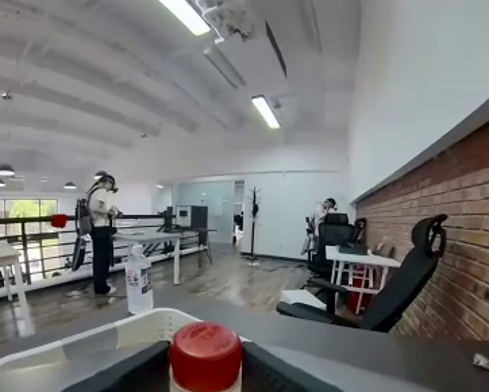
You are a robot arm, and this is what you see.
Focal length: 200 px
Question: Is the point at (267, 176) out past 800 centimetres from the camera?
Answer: no

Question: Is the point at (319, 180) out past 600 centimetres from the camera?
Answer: no

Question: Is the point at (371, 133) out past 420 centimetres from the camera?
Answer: no

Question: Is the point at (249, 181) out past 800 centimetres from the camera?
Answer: no

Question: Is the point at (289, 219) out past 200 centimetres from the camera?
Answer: yes

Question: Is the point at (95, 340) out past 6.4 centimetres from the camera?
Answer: yes

